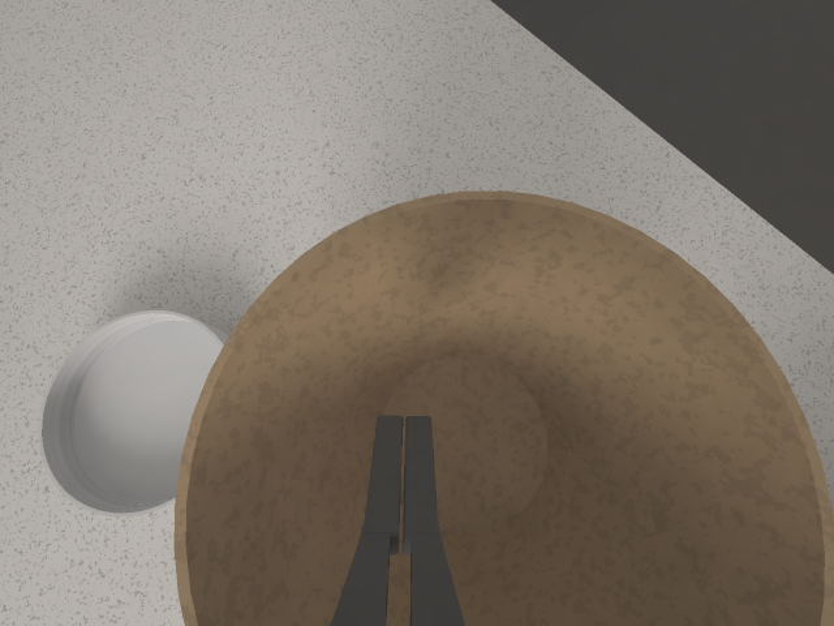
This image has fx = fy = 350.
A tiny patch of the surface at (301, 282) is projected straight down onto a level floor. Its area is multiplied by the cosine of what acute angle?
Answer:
71°
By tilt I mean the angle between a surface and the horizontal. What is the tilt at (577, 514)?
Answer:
61°
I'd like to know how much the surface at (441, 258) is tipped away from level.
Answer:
65°
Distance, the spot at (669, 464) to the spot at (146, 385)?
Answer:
9.6 inches
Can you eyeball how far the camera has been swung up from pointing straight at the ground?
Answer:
13°
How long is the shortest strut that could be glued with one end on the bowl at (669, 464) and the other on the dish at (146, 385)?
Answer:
1.9 inches
